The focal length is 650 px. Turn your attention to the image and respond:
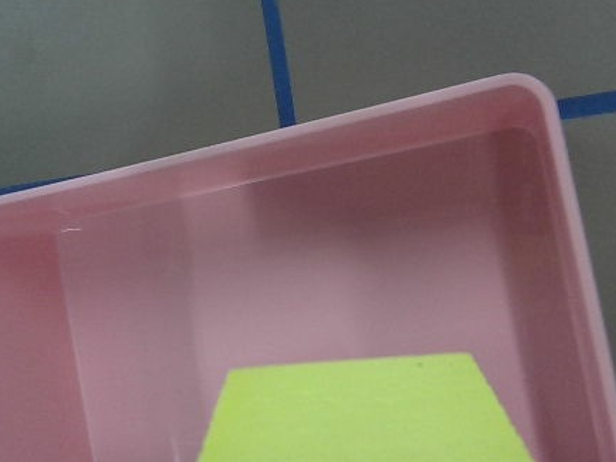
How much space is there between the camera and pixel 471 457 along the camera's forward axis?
0.103 metres

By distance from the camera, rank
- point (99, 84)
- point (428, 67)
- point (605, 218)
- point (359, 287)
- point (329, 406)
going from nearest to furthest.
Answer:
1. point (329, 406)
2. point (605, 218)
3. point (428, 67)
4. point (359, 287)
5. point (99, 84)

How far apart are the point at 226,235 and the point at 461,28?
0.172 meters

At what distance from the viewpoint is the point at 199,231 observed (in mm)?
386

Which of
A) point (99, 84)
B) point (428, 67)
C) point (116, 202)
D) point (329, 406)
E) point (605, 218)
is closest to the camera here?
point (329, 406)

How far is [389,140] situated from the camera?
11.87 inches

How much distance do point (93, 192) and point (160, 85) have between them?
0.327ft

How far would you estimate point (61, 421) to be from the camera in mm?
415

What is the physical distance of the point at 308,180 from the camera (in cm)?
35.7

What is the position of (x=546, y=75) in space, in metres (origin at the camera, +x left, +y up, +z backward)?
(-0.115, 0.075, -0.311)

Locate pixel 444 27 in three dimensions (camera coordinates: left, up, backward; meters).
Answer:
(-0.069, 0.104, -0.327)

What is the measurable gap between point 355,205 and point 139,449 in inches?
8.28

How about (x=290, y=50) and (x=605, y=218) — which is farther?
(x=290, y=50)

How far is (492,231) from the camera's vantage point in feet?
1.060

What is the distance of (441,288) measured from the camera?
0.336 meters

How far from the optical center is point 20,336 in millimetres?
396

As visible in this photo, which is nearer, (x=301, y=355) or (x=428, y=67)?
(x=428, y=67)

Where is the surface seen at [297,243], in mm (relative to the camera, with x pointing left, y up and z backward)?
(6, -7, -364)

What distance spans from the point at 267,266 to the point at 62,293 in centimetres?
14.9

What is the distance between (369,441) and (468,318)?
0.232 meters

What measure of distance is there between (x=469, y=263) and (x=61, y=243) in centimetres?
26.0

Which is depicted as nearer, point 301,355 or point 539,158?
point 539,158

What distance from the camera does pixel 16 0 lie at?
426mm
